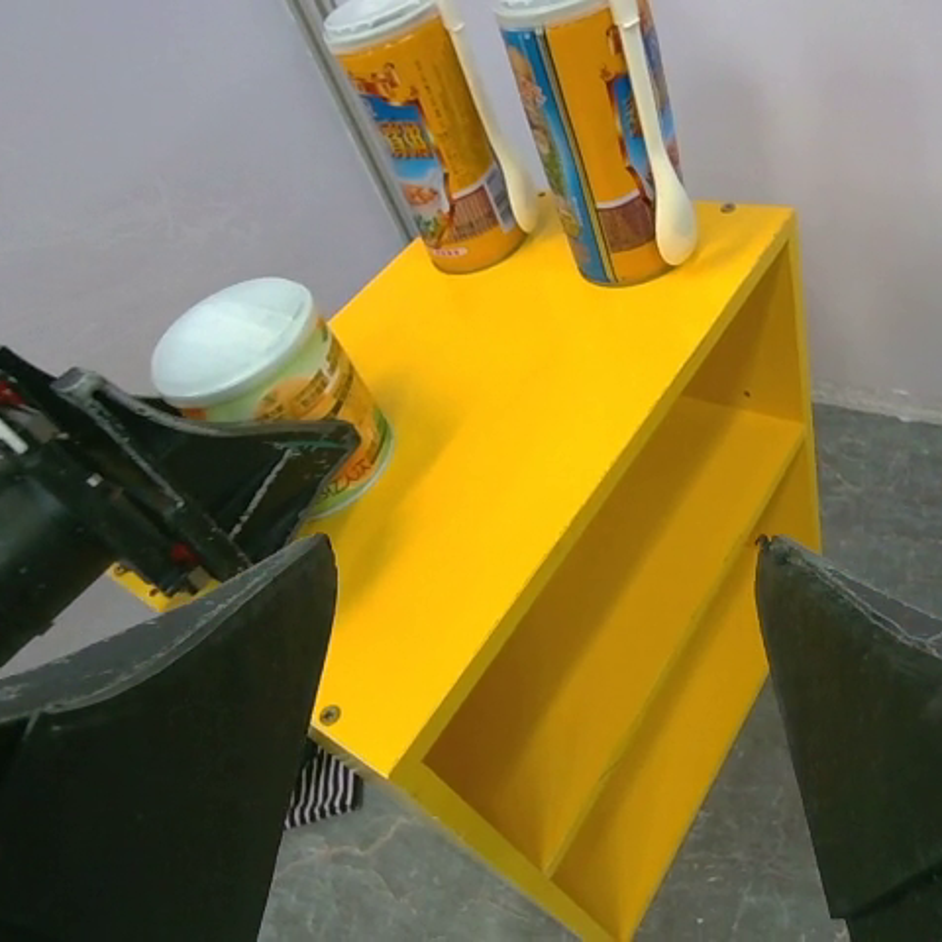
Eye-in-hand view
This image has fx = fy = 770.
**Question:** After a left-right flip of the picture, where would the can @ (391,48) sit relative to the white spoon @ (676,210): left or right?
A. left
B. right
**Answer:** B.

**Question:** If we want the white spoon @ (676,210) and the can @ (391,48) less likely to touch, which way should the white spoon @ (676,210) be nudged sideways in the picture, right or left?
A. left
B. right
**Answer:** B.

